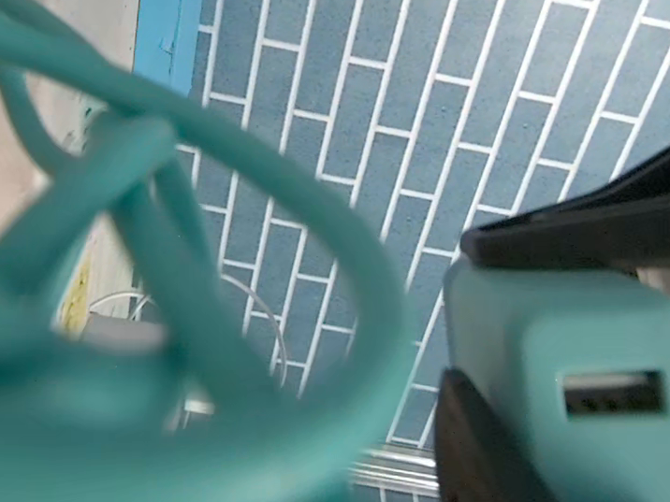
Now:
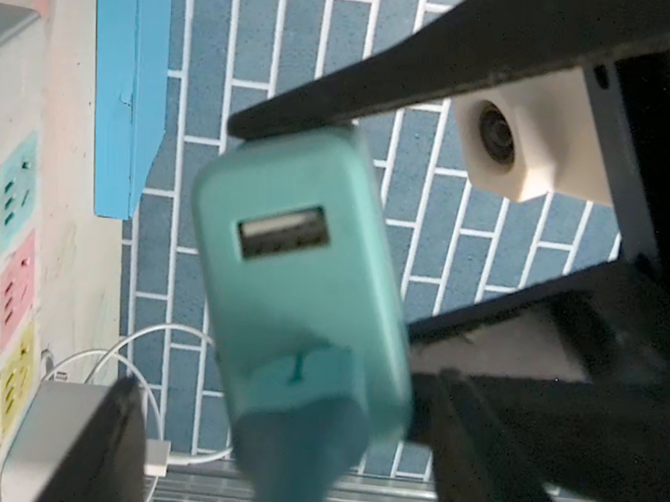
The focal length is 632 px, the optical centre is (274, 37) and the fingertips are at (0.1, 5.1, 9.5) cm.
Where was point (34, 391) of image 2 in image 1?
[85, 321]
